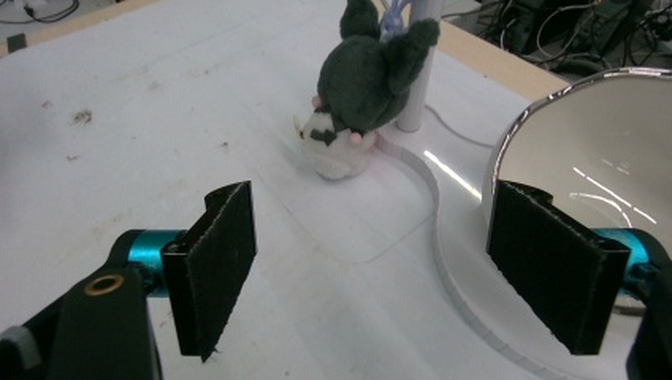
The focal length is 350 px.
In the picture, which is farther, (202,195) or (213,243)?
(202,195)

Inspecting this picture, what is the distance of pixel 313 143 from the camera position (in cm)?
24.5

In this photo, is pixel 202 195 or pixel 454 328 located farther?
pixel 202 195

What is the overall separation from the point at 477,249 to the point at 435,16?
0.148 meters

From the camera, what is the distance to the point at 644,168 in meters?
0.201

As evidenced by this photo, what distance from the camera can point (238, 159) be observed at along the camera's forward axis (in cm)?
29.2

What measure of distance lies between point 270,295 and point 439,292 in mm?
109

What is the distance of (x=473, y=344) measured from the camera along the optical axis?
0.661 feet

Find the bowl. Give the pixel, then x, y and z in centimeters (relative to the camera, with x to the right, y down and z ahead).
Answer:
(603, 159), at (16.4, -1.9, 21.0)

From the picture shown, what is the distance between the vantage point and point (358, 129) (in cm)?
23.7

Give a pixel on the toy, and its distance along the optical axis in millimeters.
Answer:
(357, 87), 212 millimeters

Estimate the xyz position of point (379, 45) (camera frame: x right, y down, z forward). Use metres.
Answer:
(0.027, -0.090, 0.214)

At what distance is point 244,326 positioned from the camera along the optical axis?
0.212 meters

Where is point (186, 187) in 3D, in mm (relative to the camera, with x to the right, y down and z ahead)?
(-120, -2, 276)

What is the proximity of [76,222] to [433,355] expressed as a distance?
27.1 centimetres

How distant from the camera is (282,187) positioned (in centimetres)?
27.3

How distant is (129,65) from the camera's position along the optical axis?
0.382 m

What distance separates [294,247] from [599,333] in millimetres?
190

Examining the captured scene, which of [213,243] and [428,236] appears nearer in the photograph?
[213,243]
